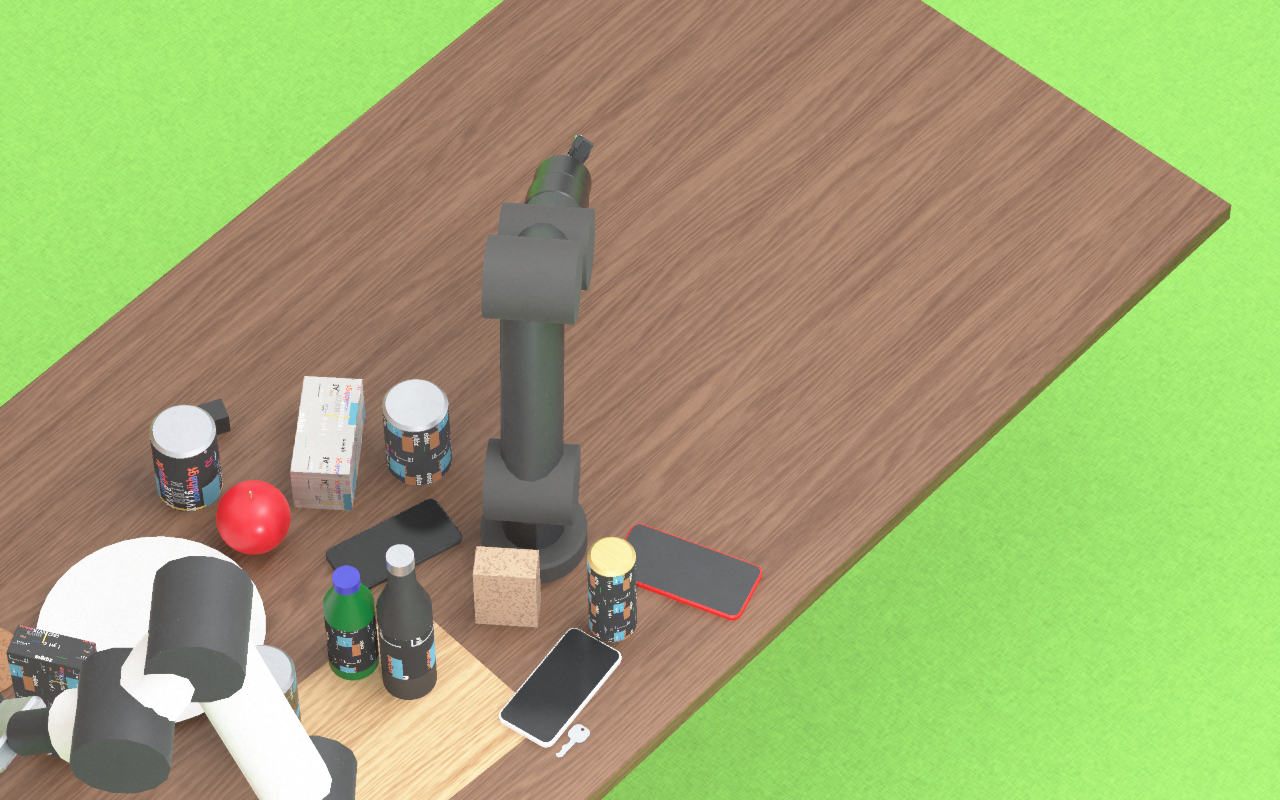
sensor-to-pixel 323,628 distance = 18 feet
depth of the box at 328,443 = 18 feet
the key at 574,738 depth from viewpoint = 17 feet
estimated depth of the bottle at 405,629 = 17 feet
